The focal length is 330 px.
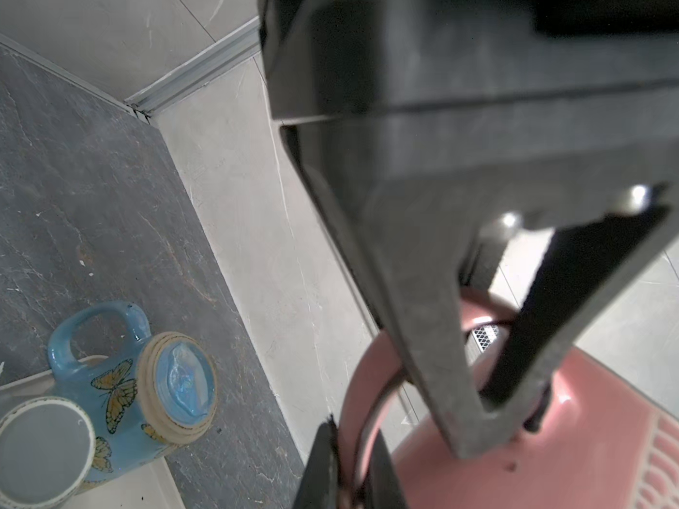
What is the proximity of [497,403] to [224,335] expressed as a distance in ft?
1.79

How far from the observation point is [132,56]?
590 mm

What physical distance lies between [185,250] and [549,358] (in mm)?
580

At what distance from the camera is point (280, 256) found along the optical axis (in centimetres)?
65.6

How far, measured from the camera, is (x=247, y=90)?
66.9 centimetres

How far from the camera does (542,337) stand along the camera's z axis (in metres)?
0.07

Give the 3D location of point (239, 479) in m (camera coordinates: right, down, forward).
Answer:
(-0.133, 0.284, 0.446)

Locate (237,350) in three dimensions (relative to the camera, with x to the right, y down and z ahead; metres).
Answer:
(-0.175, 0.155, 0.570)

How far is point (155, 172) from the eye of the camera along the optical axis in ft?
1.90

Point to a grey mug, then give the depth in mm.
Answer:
(40, 451), 178 mm

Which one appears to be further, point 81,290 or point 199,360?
point 81,290

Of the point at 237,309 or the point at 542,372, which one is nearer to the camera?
the point at 542,372

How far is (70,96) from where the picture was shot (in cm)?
47.0

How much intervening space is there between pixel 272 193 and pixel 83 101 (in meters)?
0.31

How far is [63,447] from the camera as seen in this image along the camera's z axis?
0.19 metres

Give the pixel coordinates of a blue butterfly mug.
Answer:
(145, 390)

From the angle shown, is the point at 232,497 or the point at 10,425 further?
the point at 232,497

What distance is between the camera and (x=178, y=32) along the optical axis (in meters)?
0.59

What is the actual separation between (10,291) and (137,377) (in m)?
0.16
